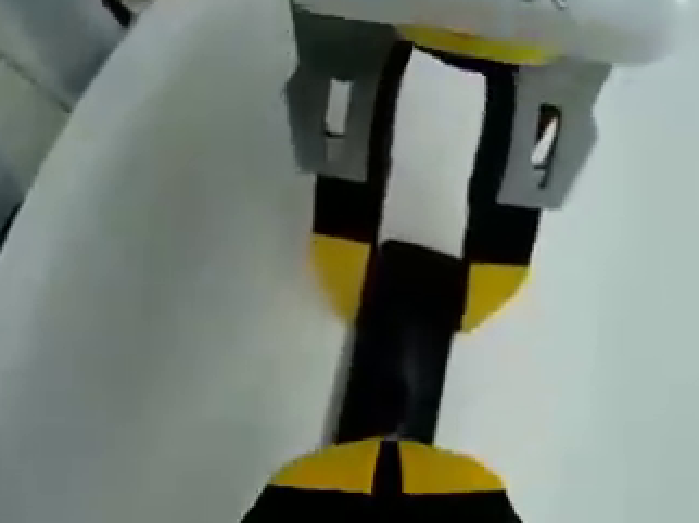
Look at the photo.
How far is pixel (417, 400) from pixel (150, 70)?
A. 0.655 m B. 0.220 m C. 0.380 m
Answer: B. 0.220 m
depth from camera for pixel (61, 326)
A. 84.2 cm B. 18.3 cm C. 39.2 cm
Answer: B. 18.3 cm
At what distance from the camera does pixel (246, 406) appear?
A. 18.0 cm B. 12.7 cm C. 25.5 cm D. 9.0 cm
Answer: A. 18.0 cm
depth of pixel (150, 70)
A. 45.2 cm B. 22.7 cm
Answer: B. 22.7 cm
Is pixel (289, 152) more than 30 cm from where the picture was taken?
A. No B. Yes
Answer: A. No
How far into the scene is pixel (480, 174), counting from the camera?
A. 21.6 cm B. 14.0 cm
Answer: B. 14.0 cm
